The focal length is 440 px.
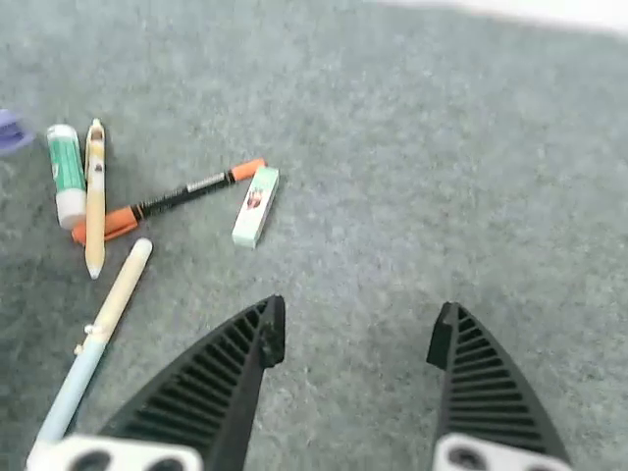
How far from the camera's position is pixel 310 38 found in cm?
42.4

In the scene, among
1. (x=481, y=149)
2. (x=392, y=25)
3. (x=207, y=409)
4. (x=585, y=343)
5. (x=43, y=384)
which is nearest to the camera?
(x=207, y=409)

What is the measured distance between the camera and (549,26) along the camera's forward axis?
462mm

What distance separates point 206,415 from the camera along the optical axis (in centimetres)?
8.5

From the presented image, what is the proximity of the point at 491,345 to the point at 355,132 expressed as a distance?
28.6cm

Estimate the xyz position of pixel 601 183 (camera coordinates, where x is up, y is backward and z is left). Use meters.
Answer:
(0.043, -0.359, -0.225)

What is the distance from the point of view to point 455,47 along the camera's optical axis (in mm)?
433

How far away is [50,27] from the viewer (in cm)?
40.6

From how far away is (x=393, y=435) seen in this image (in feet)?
0.835

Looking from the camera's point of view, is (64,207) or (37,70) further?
(37,70)

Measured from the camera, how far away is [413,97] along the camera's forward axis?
15.50 inches

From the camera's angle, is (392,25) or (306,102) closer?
(306,102)

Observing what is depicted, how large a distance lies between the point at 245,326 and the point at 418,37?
40.4 cm

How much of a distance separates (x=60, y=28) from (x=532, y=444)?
487 mm

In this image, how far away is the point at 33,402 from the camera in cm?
24.9

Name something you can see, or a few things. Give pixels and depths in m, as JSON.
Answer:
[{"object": "green-and-white stick", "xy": [64, 175], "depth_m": 0.305}, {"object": "yellow pen", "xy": [93, 196], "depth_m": 0.301}]

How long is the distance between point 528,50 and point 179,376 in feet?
1.533

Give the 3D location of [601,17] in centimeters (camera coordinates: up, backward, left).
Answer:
(23.2, -46.6, -29.4)
